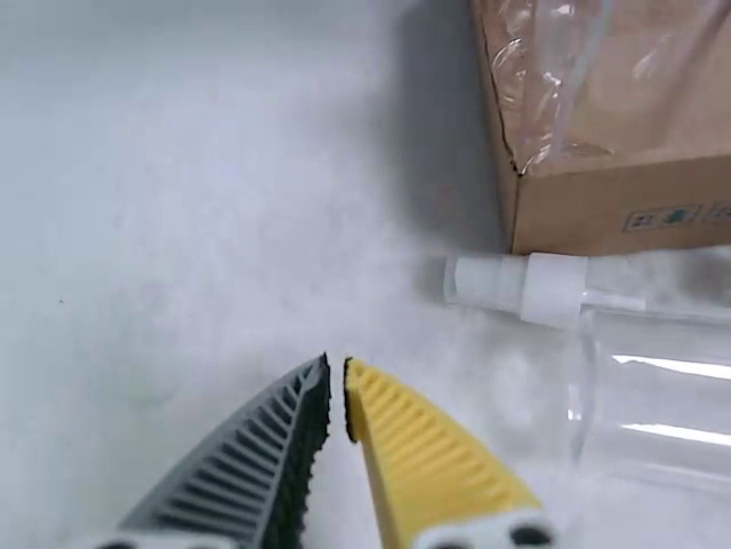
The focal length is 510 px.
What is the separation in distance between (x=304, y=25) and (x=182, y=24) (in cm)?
6.1

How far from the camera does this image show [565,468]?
143mm

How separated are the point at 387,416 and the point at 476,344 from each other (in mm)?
62

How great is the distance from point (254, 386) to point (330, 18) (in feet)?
0.52

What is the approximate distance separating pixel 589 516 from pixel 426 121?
0.14m

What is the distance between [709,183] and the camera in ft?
0.41

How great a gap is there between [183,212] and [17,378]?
8.3 centimetres

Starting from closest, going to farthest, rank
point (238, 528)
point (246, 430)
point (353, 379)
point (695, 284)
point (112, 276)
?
1. point (238, 528)
2. point (246, 430)
3. point (353, 379)
4. point (695, 284)
5. point (112, 276)

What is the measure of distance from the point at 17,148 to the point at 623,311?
25.3 centimetres

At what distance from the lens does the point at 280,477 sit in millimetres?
90

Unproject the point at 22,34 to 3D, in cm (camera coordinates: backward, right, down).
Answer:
(-26.0, -17.4, -12.2)

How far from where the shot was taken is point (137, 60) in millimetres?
237

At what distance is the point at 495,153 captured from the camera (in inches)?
6.84

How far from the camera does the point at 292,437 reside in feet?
0.33

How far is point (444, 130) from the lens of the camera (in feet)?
0.63

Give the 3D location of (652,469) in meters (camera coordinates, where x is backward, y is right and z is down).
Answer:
(-0.139, 0.077, 0.052)

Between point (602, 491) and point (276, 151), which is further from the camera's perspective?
point (276, 151)

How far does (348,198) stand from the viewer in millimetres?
189

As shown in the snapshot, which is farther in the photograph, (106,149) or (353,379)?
(106,149)

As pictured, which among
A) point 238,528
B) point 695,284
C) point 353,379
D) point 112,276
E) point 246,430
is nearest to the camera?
point 238,528

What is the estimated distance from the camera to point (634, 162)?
0.389ft

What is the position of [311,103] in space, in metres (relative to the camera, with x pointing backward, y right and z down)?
(-0.209, -0.022, -0.070)
